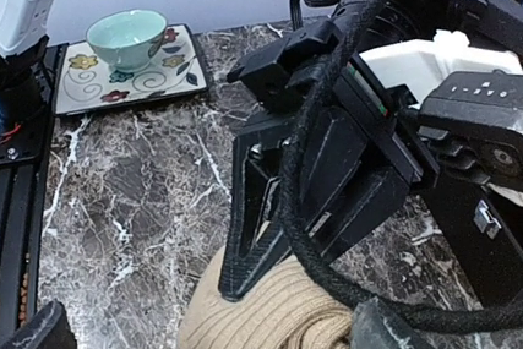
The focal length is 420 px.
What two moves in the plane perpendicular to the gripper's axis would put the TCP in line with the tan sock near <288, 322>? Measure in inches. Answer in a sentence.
In the gripper frame, pointing the fingers straight at the tan sock near <288, 322> calls for a shift of 0.9 in to the right and 0.9 in down.
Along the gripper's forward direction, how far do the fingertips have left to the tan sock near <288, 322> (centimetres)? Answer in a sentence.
The tan sock near <288, 322> lies ahead of the gripper tips, along the gripper axis, by 1.7 cm.
